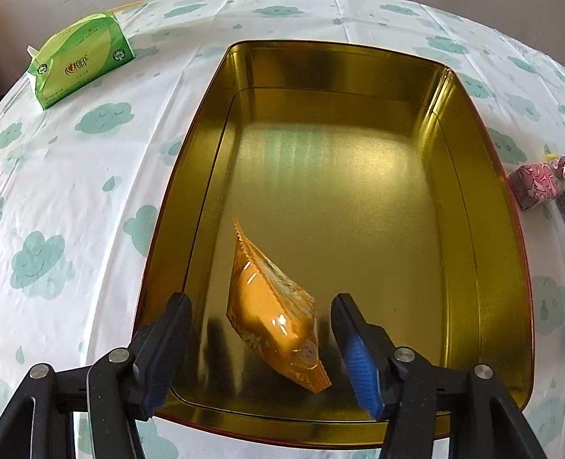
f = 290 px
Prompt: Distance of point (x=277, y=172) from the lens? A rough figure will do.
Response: 19 centimetres

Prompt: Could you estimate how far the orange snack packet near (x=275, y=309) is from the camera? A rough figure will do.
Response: 10 centimetres

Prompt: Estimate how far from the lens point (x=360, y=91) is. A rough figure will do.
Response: 22 centimetres

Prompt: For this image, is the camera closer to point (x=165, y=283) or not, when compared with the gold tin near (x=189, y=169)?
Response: yep

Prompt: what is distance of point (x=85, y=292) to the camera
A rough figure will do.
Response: 15 centimetres

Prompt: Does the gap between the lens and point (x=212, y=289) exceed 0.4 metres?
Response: nope

